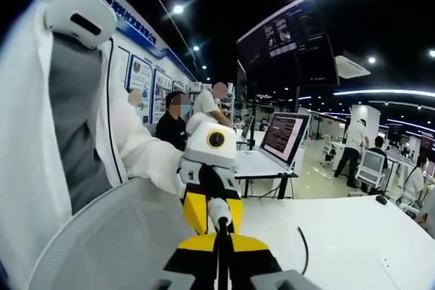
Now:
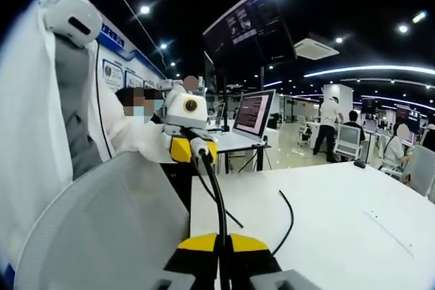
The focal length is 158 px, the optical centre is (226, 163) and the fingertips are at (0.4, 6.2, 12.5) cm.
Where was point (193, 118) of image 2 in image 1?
[217, 155]
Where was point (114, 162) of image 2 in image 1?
[122, 190]
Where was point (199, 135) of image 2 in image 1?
[223, 180]
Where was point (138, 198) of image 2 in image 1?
[148, 222]
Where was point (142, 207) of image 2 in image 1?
[152, 230]
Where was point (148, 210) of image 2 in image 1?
[158, 232]
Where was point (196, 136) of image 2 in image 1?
[219, 182]
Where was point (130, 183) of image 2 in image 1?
[141, 209]
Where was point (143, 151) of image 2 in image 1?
[156, 181]
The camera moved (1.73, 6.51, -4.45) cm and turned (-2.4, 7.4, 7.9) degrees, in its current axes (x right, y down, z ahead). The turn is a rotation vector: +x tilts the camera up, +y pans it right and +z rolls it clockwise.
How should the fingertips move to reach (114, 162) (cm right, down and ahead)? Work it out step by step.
In image 1: (122, 190)
Lens distortion: too large to triangulate
Depth by eye ≈ 25.0 cm
Right of the camera ≈ -21.6 cm
Down from the camera ≈ -0.2 cm
Offset = (right, down, depth) - fingertips = (-21.6, -0.2, 25.0) - (0.4, 6.2, 12.5) = (-22.0, -6.4, 12.5) cm
Is that point where the fingertips would close? no
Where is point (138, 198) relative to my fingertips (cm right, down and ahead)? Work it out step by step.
In image 1: (148, 222)
Lens distortion: too large to triangulate
Depth by eye ≈ 28.7 cm
Right of the camera ≈ -18.3 cm
Down from the camera ≈ 7.1 cm
Offset = (right, down, depth) - fingertips = (-18.3, 7.1, 28.7) - (0.4, 6.2, 12.5) = (-18.7, 0.9, 16.2) cm
Is that point where the fingertips would close? no
